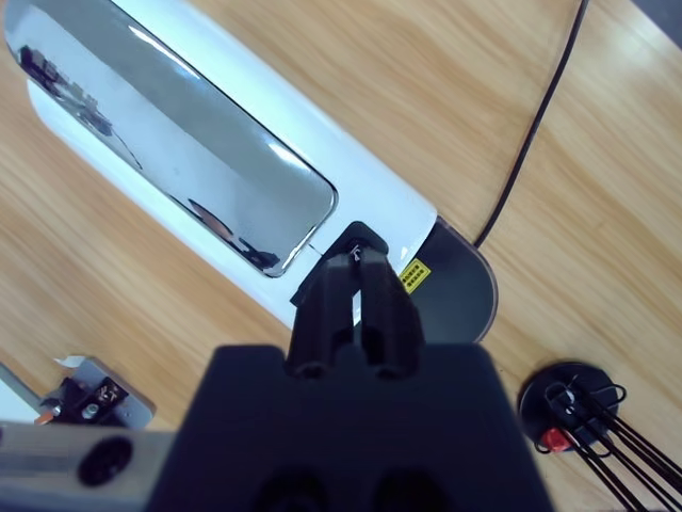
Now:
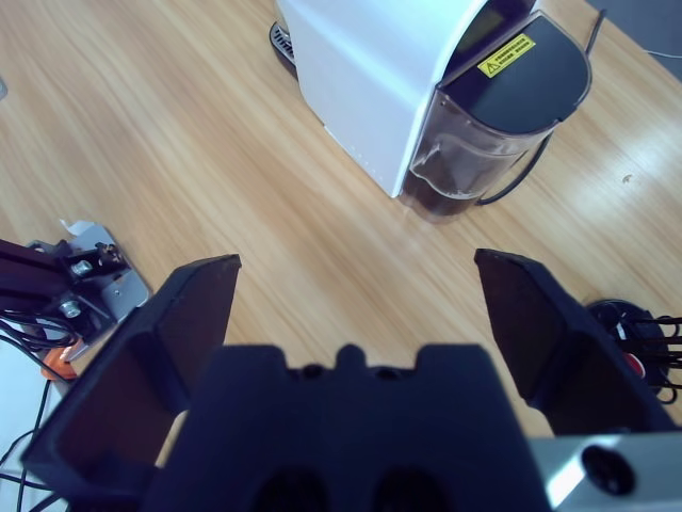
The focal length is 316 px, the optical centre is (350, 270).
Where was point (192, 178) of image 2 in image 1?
[148, 300]
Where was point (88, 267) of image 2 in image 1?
[95, 409]
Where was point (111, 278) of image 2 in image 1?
[117, 406]
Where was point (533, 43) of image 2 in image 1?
[428, 270]
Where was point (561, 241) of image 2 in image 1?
[516, 308]
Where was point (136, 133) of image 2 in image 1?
[81, 262]
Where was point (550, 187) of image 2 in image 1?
[508, 250]
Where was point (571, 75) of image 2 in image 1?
[470, 302]
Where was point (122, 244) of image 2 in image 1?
[113, 370]
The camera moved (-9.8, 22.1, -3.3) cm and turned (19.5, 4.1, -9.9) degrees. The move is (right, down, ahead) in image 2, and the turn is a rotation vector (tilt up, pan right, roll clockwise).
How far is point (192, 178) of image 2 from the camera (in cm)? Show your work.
Same point in image 1: (148, 300)
Lens distortion: small
Corrected for the turn = (148, 300) rotated by (-19.5, -4.1, 9.9) degrees = (84, 377)
Disparity in y = 377 - 178 = 199 px
Pixels from centre = 377 - 270 = 107 px
Depth = (focal length * move down - pixels from centre * move ahead) / disparity = (316 * 22.1 - 107 * (-3.3)) / 199 = (6983.6 - (-353.1)) / 199 = 7336.7 / 199 = 36.9 cm
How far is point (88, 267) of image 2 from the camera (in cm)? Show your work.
Same point in image 1: (95, 409)
Lens distortion: small
Corrected for the turn = (95, 409) rotated by (-19.5, -4.1, 9.9) degrees = (-50, 515)
Disparity in y = 515 - 267 = 248 px
Pixels from centre = 515 - 270 = 245 px
Depth = (focal length * move down - pixels from centre * move ahead) / disparity = (316 * 22.1 - 245 * (-3.3)) / 248 = (6983.6 - (-808.5)) / 248 = 7792.1 / 248 = 31.4 cm
